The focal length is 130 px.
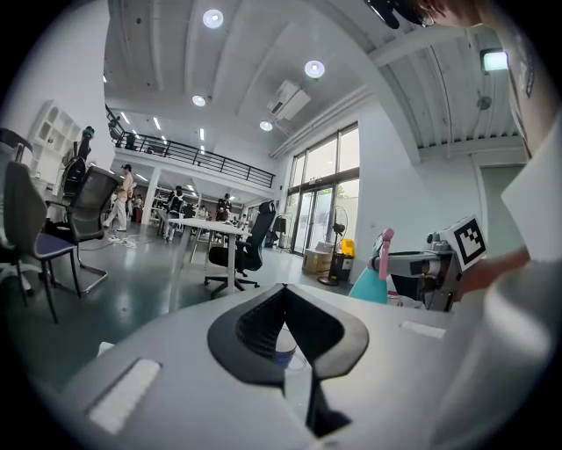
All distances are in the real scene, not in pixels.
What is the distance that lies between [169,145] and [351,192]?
6.987 m

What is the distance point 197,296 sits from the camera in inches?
41.69

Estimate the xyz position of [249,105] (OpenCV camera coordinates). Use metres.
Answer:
(-1.342, -4.769, 4.228)

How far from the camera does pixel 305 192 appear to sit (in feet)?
15.744

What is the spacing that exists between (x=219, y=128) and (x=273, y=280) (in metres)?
6.463

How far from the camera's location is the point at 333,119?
3537 mm

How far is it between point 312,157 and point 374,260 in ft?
17.721

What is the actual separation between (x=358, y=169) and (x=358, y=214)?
4.121 ft

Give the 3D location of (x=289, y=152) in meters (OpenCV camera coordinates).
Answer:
(0.289, -3.250, 5.683)

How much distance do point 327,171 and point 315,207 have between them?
124.0 cm

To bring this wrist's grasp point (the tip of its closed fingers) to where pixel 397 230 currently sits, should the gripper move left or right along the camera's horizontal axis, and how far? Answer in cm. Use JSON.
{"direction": "right", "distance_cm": 199.9}

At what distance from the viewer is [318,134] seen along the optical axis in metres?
4.138

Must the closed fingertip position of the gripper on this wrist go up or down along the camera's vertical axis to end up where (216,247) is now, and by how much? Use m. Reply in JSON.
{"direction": "down", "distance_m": 0.235}

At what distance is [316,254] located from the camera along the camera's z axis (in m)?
2.723

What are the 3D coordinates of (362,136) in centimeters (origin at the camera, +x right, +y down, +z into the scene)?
(199.5, -218.0, 270.7)

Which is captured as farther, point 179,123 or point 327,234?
point 179,123

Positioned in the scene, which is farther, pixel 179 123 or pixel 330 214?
pixel 179 123

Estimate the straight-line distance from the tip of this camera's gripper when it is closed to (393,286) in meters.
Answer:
1.990

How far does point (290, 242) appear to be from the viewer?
16.178ft

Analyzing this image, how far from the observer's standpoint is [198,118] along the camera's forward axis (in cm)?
432.0

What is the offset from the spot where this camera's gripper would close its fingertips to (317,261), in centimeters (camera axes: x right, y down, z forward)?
(71.8, 76.2, 258.3)

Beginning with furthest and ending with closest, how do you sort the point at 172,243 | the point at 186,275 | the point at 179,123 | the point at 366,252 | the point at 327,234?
the point at 179,123, the point at 327,234, the point at 172,243, the point at 366,252, the point at 186,275

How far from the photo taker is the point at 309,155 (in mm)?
4992

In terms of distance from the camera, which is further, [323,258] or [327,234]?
[327,234]

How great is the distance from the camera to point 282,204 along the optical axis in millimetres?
5522

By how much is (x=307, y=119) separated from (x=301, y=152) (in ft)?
4.547

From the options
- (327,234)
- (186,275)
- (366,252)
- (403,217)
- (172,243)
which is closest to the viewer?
(186,275)
